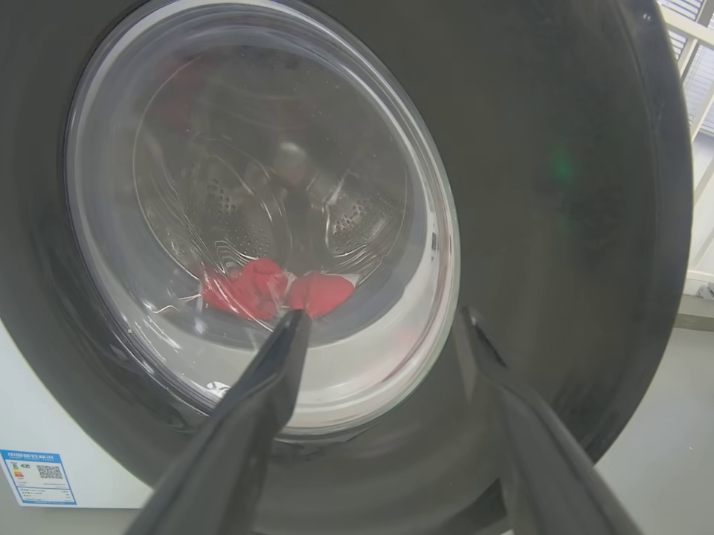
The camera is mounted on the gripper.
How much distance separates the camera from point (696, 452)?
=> ~77.7 cm
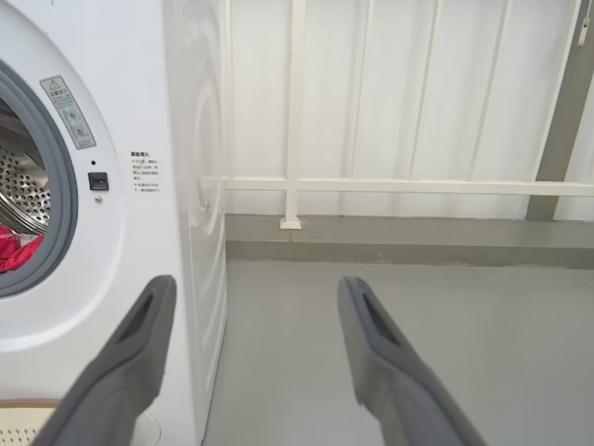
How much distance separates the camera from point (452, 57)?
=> ~123.6 cm
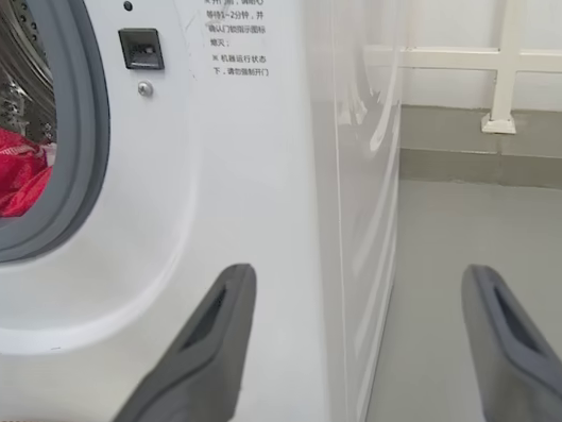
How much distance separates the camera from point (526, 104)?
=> ~105.6 cm
